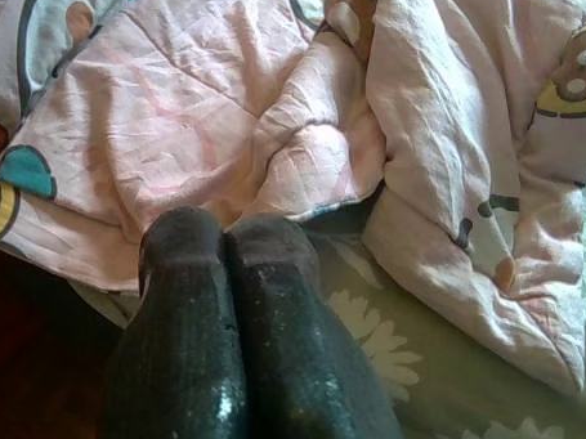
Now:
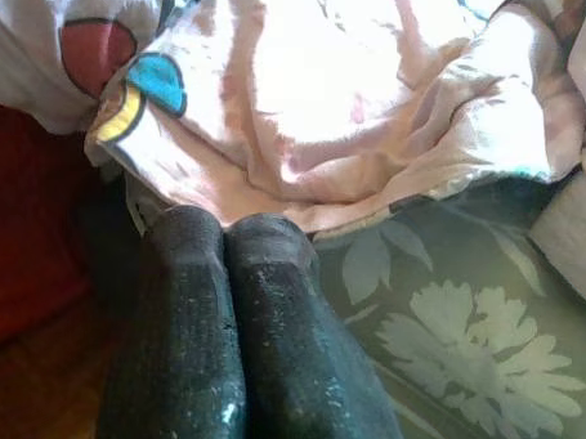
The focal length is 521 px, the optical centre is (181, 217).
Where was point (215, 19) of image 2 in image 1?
[67, 101]
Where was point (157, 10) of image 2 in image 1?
[16, 100]
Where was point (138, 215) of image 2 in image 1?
hidden
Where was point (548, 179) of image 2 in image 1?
[357, 200]
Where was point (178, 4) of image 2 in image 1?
[35, 88]
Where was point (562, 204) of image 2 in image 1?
[378, 214]
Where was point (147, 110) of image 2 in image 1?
[23, 200]
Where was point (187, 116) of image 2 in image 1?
[59, 197]
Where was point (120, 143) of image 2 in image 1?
[4, 238]
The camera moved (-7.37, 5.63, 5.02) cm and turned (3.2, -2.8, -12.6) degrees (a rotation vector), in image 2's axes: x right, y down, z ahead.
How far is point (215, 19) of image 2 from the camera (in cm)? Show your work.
Same point in image 1: (67, 101)
Lens distortion: small
Corrected for the turn = (67, 101) rotated by (-3.2, 2.8, 12.6) degrees = (119, 113)
Parallax in x = 119 - 215 = -96 px
Pixels from centre = 119 - 181 = -62 px
Depth = (focal length * move right - pixels from centre * move ahead) / parallax = (521 * (-7.37) - (-62) * 5.02) / (-96) = (-3839.77 - (-311.24)) / (-96) = -3528.53 / (-96) = 36.8 cm
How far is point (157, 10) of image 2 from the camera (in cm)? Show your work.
Same point in image 1: (16, 100)
Lens distortion: small
Corrected for the turn = (16, 100) rotated by (-3.2, 2.8, 12.6) degrees = (71, 102)
Parallax in y = 102 - 10 = 92 px
Pixels from centre = 102 - 217 = -115 px
Depth = (focal length * move down - pixels from centre * move ahead) / parallax = (521 * 5.63 - (-115) * 5.02) / 92 = (2933.23 - (-577.3)) / 92 = 3510.53 / 92 = 38.2 cm
